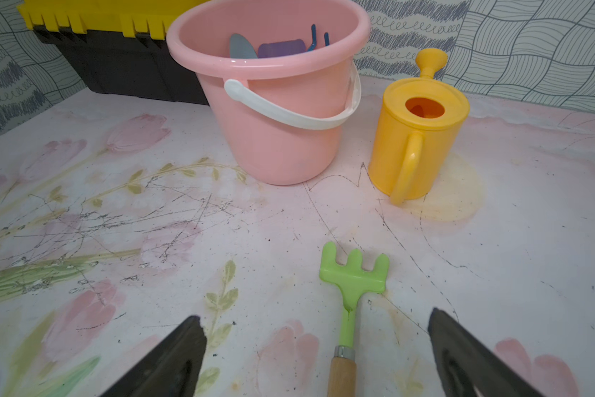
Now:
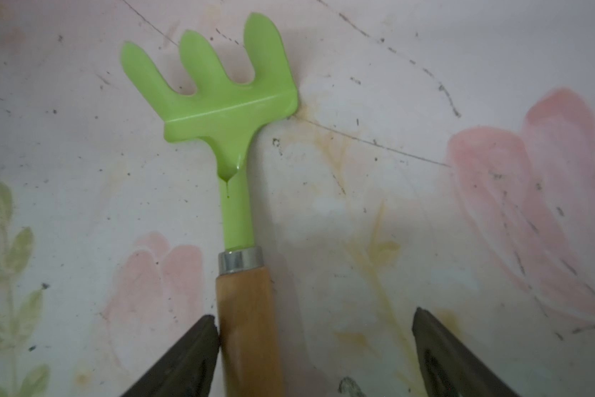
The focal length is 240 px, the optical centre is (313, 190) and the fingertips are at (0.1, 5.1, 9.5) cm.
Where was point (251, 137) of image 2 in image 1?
[360, 295]
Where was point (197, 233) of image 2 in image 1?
[319, 331]
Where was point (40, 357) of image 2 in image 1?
[217, 362]
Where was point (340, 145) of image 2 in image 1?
[400, 318]
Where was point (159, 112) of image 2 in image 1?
[321, 264]
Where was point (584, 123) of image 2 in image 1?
[526, 363]
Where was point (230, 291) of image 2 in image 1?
[339, 367]
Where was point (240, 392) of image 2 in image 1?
out of view
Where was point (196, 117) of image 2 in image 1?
[337, 274]
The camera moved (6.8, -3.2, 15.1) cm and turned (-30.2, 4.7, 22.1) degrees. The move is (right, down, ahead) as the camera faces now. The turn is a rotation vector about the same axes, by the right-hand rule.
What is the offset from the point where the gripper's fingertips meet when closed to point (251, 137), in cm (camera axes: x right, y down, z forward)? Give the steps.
Same point in image 1: (360, 295)
Lens distortion: small
With the camera's turn undone = (360, 295) rotated by (30.2, -4.7, -22.1) degrees = (347, 145)
Parallax in x = 347 - 251 = 96 px
Pixels from centre = 347 - 313 = 34 px
Depth = (focal length * move right - pixels from centre * move ahead) / parallax = (240 * 6.8 - 34 * 15.1) / 96 = (1632 - 513.4) / 96 = 1118.6 / 96 = 11.7 cm
Right of the camera: about -3.0 cm
Down from the camera: about -2.4 cm
Offset = (right, down, depth) - fingertips = (-3.0, -2.4, 11.7) - (0.1, 5.1, 9.5) = (-3.1, -7.5, 2.2) cm
Would the fingertips close on that exact spot? no
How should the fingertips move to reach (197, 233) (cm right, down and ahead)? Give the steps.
Same point in image 1: (319, 331)
Lens distortion: small
With the camera's turn undone = (319, 331) rotated by (30.2, -4.7, -22.1) degrees = (323, 186)
Parallax in x = 323 - 197 = 126 px
Pixels from centre = 323 - 313 = 10 px
Depth = (focal length * move right - pixels from centre * move ahead) / parallax = (240 * 6.8 - 10 * 15.1) / 126 = (1632 - 151) / 126 = 1481 / 126 = 11.8 cm
Right of the camera = (x - centre x) * depth / focal length = (197 - 313) * 11.8 / 240 = -5.7 cm
Down from the camera = (y - centre y) * depth / focal length = (233 - 190) * 11.8 / 240 = 2.1 cm
Offset = (right, down, depth) - fingertips = (-5.7, 2.1, 11.8) - (0.1, 5.1, 9.5) = (-5.8, -3.0, 2.3) cm
Would the fingertips close on that exact spot? no
